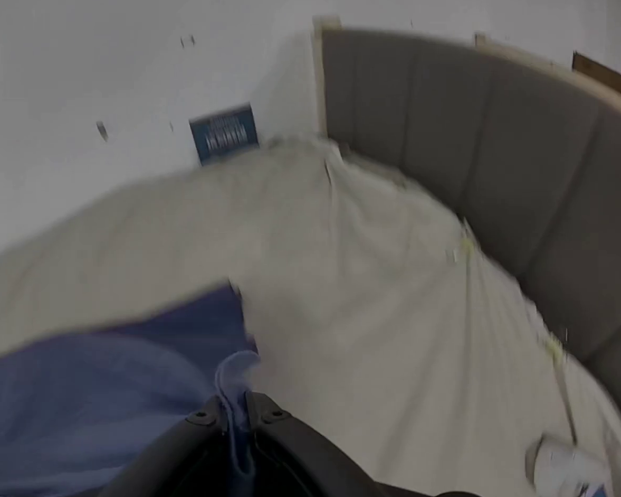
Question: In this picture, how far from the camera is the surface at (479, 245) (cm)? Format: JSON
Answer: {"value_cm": 43.0}

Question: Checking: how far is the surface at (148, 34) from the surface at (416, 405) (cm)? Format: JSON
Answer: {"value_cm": 85.7}

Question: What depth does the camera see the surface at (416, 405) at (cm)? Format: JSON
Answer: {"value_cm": 28.3}

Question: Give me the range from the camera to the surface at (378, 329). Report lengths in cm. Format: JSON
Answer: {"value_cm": 35.3}

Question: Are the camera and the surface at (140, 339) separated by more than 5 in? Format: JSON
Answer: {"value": true}

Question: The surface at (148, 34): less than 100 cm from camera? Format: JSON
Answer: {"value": true}

